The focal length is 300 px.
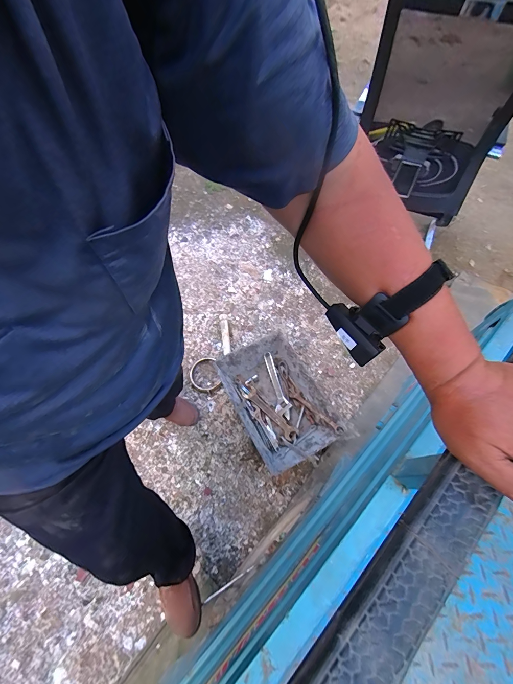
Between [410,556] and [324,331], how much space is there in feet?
3.865

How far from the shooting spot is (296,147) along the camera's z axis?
0.205 metres

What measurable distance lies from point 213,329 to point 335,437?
0.699 meters

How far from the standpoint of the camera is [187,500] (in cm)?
104.5

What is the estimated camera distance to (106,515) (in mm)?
466

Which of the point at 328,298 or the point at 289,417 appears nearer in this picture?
the point at 289,417

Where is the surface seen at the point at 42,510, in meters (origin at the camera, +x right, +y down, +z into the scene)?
(-0.297, 0.234, 0.413)

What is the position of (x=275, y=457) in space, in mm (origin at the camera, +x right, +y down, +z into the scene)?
(68, 420, 1087)

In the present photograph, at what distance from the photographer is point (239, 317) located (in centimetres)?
139.9

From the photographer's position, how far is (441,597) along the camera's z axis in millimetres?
203

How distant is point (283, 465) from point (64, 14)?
1082mm

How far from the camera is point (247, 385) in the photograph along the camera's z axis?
1207 mm

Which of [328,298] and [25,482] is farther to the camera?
[328,298]

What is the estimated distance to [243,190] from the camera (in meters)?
0.249

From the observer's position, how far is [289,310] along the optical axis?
141.5 cm

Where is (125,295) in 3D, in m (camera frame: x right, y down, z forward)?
(-0.090, -0.032, 0.205)

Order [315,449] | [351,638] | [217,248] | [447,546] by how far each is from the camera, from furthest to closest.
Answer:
[217,248] → [315,449] → [447,546] → [351,638]

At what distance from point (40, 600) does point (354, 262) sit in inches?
52.31

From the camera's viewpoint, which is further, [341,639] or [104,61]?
[341,639]

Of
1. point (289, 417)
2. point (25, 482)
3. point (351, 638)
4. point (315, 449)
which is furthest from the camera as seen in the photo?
point (289, 417)

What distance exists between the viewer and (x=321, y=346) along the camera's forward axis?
132.0 centimetres

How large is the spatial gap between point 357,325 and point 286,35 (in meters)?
0.226

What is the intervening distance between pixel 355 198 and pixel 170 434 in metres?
1.102
